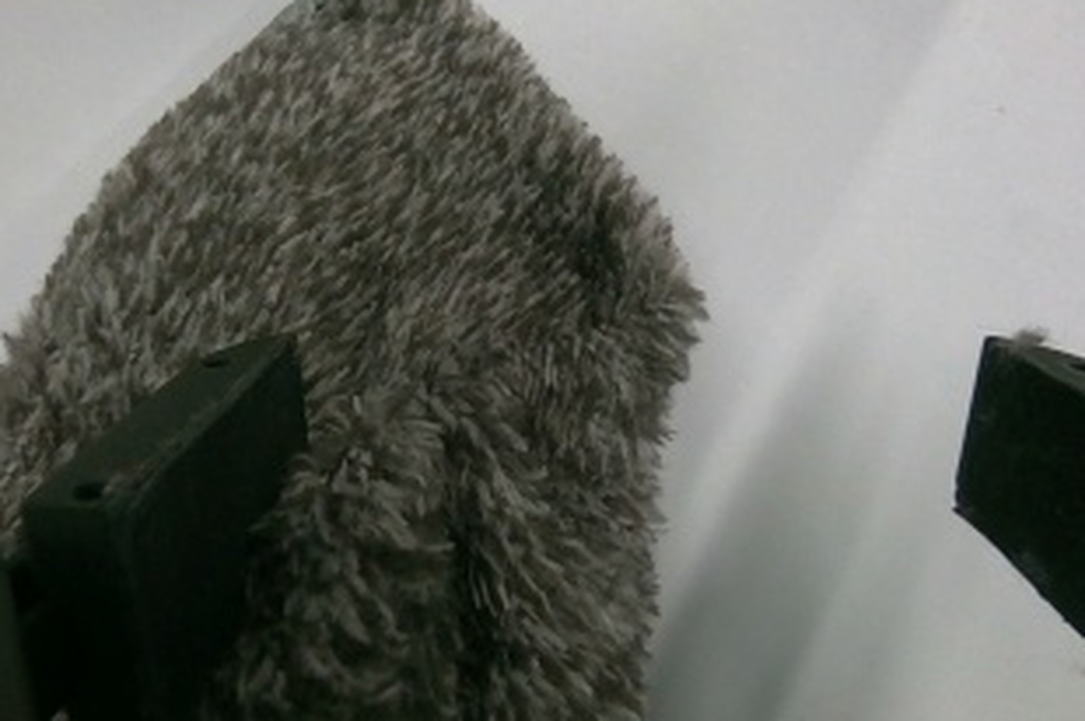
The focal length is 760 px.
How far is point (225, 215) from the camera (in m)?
0.12
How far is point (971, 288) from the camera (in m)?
0.15
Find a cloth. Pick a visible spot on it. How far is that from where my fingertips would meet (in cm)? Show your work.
Where the fingertips would meet: pixel (631, 369), depth ≈ 11.4 cm
Cloth: pixel (404, 334), depth ≈ 12.2 cm
Forward = object depth - fingertip depth = 12.2 - 11.4 = 0.8 cm
Right of the fingertips ≈ -3.6 cm
Down from the fingertips ≈ -0.5 cm
Straight-line distance = √(forward² + right² + down²) = √(0.8² + (-3.6)² + (-0.5)²) = 3.7 cm
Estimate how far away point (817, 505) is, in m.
0.13
